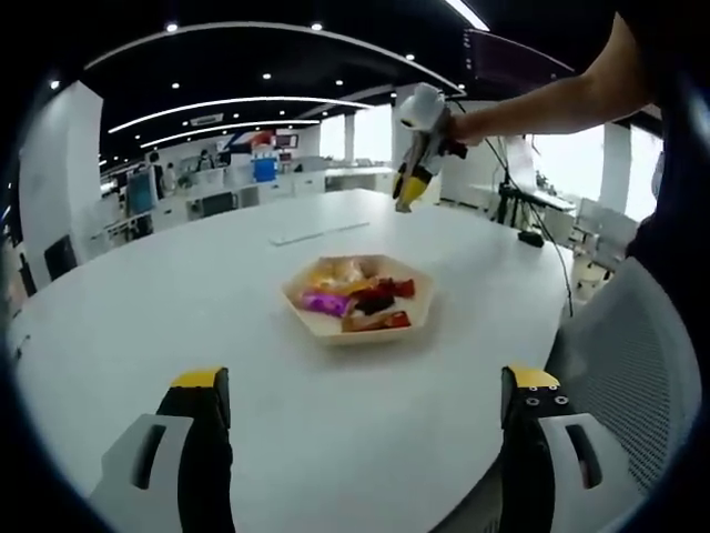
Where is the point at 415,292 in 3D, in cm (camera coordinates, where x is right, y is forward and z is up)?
(7.9, 35.0, -3.6)

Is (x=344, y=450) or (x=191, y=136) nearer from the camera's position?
(x=344, y=450)

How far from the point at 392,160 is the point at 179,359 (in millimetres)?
5134

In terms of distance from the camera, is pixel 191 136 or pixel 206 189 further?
pixel 191 136

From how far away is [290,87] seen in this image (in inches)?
149.85

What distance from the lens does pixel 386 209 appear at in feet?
2.948

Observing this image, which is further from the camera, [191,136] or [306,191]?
[191,136]

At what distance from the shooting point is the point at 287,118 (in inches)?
216.10

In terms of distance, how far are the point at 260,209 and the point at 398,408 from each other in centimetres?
98.5

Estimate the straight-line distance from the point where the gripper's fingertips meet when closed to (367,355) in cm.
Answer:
13.5

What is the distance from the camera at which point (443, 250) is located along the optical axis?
0.528 meters

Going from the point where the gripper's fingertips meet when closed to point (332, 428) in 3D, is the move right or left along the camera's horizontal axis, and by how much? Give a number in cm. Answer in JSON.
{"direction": "left", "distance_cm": 2.5}

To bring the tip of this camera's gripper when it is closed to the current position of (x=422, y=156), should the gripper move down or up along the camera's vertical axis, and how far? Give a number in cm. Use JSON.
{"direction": "up", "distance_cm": 23.8}

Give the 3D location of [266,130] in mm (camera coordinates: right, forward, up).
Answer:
(-2683, 5288, 3846)

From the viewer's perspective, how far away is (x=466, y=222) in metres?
0.765

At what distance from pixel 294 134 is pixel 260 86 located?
1.565 metres

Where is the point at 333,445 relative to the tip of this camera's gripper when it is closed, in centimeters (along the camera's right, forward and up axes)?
(-2.2, 2.9, -9.6)

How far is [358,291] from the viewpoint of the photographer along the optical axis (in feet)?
1.069

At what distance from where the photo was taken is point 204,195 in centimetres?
183.2

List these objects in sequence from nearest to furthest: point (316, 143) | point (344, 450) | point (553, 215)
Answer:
point (344, 450) < point (553, 215) < point (316, 143)

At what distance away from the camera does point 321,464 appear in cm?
13.5

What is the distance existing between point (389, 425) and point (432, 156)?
36.1cm

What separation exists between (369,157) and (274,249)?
18.271 feet

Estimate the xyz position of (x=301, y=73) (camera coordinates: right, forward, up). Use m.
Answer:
(-1.202, 3.234, 3.765)

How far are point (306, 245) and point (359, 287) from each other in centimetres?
26.3

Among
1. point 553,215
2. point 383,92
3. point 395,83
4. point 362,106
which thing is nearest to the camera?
point 553,215

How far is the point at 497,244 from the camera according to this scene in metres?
0.576
